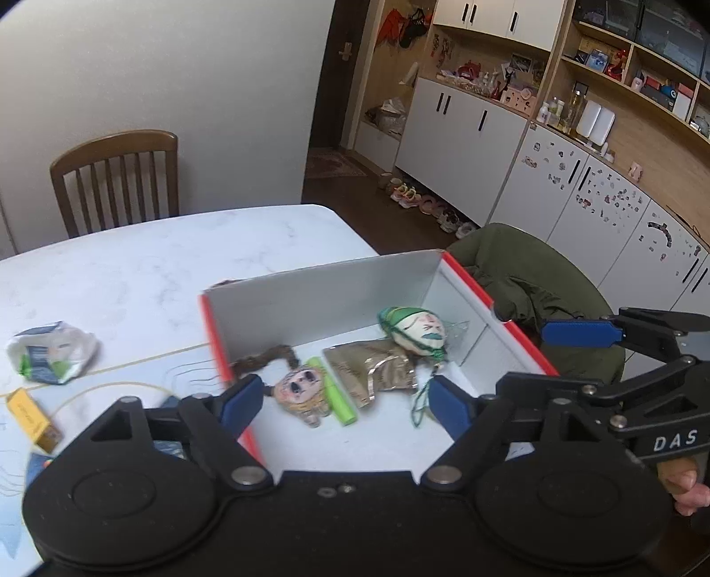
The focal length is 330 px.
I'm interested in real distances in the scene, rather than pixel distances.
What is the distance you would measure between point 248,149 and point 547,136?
1536mm

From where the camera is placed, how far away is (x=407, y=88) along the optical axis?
7.370 ft

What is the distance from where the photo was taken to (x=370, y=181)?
103.47 inches

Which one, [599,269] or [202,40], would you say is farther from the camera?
[599,269]

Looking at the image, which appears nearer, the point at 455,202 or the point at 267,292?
the point at 267,292

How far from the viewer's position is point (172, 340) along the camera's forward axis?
0.346m

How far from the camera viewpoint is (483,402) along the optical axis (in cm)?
10.3

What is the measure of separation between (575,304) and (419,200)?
192.4 cm

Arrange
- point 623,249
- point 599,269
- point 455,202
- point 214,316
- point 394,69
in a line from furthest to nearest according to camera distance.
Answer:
point 394,69, point 455,202, point 599,269, point 623,249, point 214,316

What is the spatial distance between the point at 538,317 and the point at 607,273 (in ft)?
3.769

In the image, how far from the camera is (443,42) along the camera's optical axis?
185.1 cm

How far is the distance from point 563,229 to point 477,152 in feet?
2.429

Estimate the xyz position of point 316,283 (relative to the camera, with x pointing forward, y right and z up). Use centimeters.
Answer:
(32.6, -3.2, 2.0)

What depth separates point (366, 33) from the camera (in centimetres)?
220.8

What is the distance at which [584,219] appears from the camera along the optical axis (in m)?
1.374

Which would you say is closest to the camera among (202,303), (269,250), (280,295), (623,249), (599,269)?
(202,303)

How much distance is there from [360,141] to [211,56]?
2.210 metres

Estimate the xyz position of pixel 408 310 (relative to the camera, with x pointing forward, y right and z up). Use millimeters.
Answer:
(338, 62, -7)

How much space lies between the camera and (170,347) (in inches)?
13.32

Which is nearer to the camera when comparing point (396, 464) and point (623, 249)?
point (396, 464)

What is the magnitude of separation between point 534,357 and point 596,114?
6.520 ft

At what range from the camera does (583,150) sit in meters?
1.258

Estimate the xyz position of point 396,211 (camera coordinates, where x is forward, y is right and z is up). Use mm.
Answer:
(2326, 350, 667)
